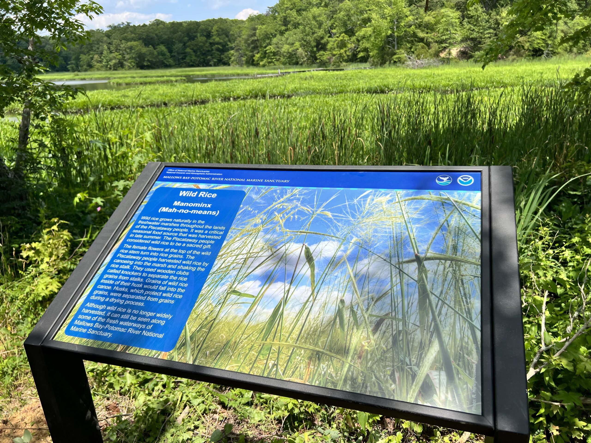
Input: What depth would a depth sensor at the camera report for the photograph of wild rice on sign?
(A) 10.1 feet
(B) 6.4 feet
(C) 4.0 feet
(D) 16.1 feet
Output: (C)
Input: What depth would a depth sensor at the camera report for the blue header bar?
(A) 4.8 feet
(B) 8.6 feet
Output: (A)
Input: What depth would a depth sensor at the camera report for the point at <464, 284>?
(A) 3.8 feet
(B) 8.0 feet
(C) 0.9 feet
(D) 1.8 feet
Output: (A)
